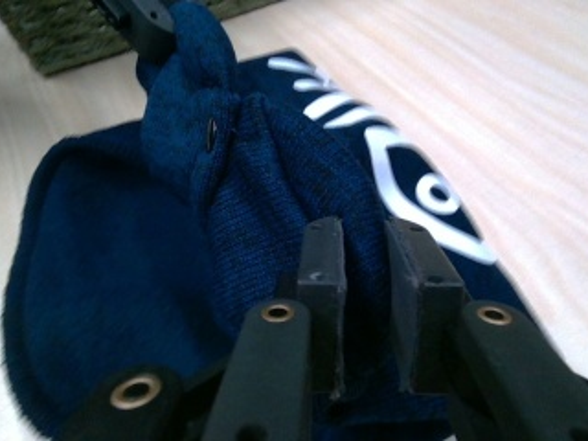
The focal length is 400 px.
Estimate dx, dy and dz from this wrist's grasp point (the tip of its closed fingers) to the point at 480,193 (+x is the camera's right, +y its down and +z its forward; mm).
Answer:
(84, -23, 98)

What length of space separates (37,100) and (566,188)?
345 mm

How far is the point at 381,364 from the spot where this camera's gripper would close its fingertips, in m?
0.033

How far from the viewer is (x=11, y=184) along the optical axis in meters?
0.245

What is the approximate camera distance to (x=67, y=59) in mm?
303

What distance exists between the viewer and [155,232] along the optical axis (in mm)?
196

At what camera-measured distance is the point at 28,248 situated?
20.1cm

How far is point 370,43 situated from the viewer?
296mm

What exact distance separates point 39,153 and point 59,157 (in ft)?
0.169

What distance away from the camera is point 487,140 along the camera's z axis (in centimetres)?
23.1

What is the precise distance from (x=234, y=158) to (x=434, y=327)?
68 millimetres

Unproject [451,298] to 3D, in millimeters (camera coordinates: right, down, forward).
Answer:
(28, 14, 69)

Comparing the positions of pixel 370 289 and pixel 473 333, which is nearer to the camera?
pixel 473 333

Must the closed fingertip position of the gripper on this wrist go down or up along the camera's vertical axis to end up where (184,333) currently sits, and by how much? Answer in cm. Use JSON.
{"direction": "down", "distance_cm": 3.6}

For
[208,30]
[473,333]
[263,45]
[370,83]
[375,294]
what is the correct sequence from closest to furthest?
[473,333] < [375,294] < [208,30] < [370,83] < [263,45]

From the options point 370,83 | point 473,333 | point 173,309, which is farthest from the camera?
point 370,83

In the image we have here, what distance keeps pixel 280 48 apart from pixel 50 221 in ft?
0.640

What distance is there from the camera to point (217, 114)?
0.110 meters

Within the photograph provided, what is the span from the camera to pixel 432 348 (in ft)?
0.232

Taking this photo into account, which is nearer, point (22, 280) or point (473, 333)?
point (473, 333)

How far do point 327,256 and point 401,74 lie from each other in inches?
9.11

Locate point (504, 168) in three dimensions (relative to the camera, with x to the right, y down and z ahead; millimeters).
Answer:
(120, -30, 218)

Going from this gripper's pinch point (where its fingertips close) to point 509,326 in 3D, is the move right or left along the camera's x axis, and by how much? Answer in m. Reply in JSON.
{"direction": "right", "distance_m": 0.018}

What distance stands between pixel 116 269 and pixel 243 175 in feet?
0.355

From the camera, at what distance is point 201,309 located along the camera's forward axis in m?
0.170

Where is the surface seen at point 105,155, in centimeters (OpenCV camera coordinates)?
(-9.9, -3.4, 21.6)

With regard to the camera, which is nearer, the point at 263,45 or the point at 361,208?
the point at 361,208
